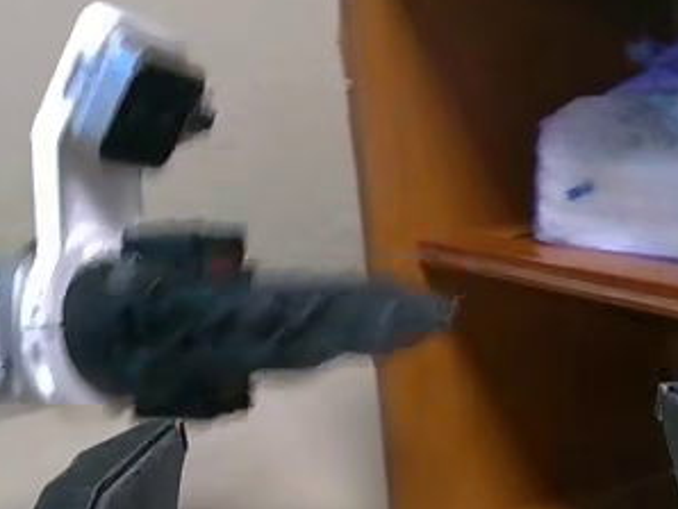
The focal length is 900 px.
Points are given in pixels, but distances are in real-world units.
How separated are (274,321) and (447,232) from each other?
13.1 centimetres

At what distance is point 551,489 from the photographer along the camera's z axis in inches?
17.06

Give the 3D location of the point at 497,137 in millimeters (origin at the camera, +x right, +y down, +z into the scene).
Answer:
(69, -50, 399)

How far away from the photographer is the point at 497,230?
1.267 feet

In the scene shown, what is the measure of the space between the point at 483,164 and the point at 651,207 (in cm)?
10.4

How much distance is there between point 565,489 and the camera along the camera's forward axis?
43.7 centimetres

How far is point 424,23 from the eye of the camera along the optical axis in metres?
0.376

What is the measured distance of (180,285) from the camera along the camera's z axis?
286 mm

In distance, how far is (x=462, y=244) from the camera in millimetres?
361

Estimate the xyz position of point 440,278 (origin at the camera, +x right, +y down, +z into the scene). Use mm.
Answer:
(44, 11, 389)

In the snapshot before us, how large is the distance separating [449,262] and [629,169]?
0.259 ft

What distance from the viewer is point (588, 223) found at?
0.324 metres

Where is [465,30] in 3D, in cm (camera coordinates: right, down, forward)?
(5.2, -9.2, 38.7)

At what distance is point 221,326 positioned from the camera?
0.275 metres

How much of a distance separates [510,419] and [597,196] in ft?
0.447

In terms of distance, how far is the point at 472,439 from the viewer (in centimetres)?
40.7
